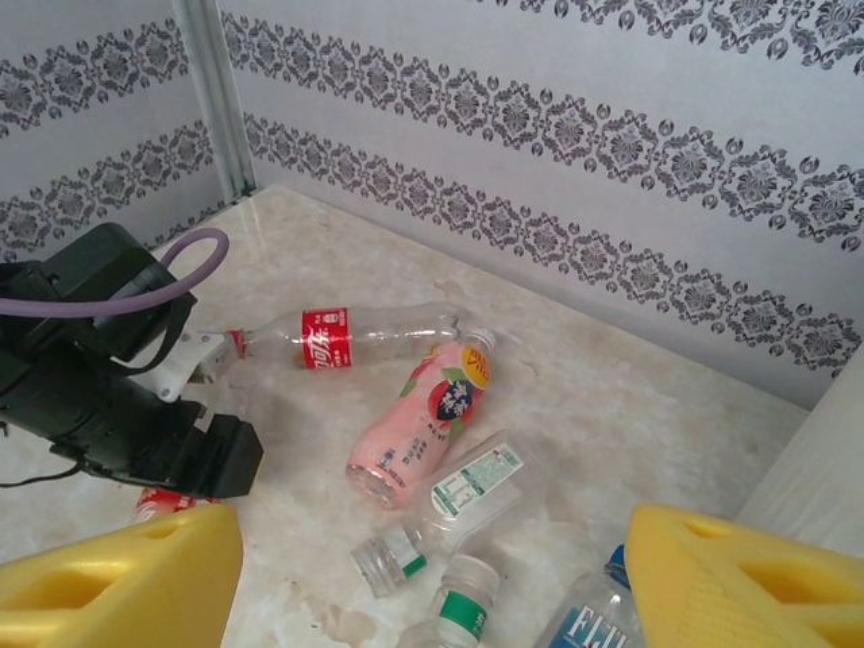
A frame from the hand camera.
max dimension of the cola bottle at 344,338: 219mm.
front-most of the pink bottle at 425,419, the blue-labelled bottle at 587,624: The blue-labelled bottle.
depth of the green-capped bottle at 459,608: 359mm.
